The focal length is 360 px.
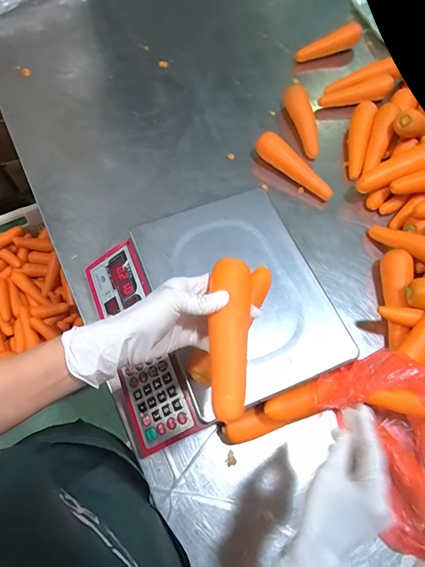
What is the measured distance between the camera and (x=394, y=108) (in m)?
0.709

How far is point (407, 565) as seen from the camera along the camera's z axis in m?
0.459

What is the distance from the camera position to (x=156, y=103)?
0.785 m

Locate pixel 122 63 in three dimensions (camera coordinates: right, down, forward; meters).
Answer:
(-0.216, -0.528, 0.859)

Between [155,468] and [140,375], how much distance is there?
0.130 metres

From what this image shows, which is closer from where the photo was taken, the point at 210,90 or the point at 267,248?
the point at 267,248

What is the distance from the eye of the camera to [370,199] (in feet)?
2.213

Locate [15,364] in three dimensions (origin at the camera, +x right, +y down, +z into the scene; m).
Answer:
(-0.177, 0.073, 0.321)

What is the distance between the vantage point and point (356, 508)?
0.301 metres

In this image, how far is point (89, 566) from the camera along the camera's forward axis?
0.776ft

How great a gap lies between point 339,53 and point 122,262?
2.558ft

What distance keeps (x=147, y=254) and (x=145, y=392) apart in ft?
0.635

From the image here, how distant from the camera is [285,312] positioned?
479 millimetres

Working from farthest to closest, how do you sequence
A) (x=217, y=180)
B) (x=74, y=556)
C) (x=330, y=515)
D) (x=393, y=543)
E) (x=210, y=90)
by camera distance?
(x=210, y=90), (x=217, y=180), (x=393, y=543), (x=330, y=515), (x=74, y=556)

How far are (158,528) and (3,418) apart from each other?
0.213 meters

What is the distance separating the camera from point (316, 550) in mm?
296

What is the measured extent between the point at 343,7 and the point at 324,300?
970 millimetres

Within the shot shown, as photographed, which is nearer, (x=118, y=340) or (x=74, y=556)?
(x=74, y=556)

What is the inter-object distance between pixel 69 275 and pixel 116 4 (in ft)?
2.650

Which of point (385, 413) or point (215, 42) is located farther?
point (215, 42)

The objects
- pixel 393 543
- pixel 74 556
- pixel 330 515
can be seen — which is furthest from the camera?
pixel 393 543

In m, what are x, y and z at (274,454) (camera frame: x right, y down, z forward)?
(0.091, 0.248, 0.520)

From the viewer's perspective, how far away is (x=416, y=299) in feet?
1.787
